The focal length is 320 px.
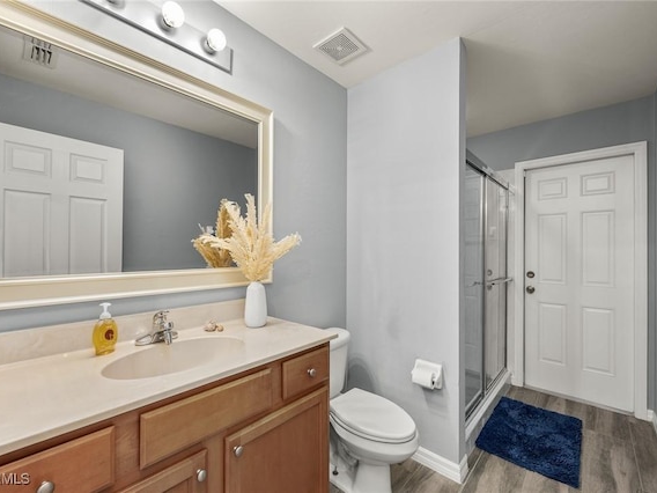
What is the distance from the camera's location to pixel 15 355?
98 centimetres

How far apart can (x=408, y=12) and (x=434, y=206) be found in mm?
1004

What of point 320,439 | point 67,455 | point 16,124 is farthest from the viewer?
point 320,439

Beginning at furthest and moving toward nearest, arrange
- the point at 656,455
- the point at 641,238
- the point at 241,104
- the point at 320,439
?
the point at 641,238
the point at 656,455
the point at 241,104
the point at 320,439

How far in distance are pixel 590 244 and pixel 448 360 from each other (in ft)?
6.25

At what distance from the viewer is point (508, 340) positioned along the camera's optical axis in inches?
122

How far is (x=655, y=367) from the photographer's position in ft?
7.82

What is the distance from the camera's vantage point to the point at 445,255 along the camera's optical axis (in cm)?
184

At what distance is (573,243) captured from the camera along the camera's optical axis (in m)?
2.82

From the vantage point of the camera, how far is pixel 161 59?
4.42 ft

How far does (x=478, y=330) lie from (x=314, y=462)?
1.64 metres

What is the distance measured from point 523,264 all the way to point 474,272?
1.03 meters

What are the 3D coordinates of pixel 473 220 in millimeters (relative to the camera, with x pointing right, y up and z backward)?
(1024, 184, -2287)

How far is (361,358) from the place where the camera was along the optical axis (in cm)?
223

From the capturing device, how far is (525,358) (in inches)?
119

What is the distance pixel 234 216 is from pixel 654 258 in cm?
299

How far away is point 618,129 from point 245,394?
3.31 m

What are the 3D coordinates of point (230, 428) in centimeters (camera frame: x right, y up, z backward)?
(-31, -58, -100)

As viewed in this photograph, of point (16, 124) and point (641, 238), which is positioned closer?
point (16, 124)

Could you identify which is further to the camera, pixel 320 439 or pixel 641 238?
pixel 641 238

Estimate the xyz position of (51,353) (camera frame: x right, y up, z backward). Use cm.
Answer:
(-92, -36, -104)

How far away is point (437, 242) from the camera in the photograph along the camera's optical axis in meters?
1.87
